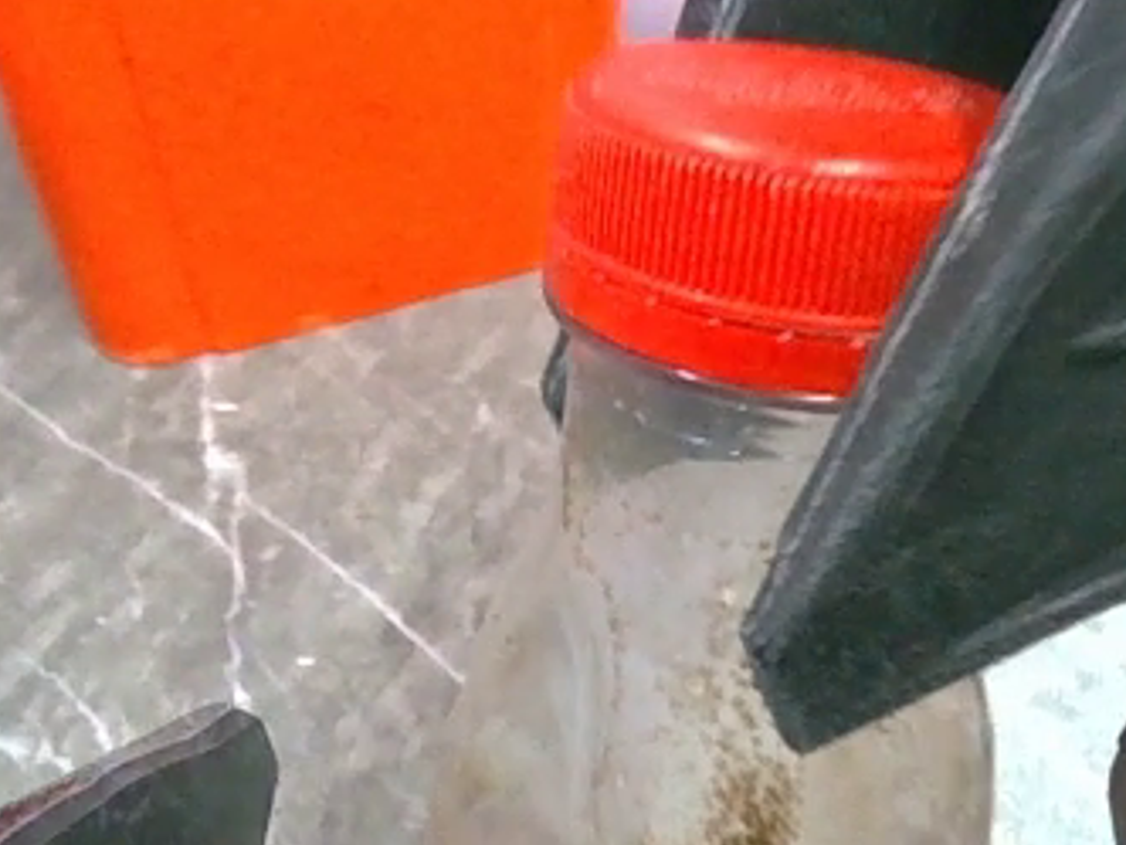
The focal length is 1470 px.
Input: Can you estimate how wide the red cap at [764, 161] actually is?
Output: Approximately 2.9 cm
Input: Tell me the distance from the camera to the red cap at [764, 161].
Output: Approximately 10.2 cm
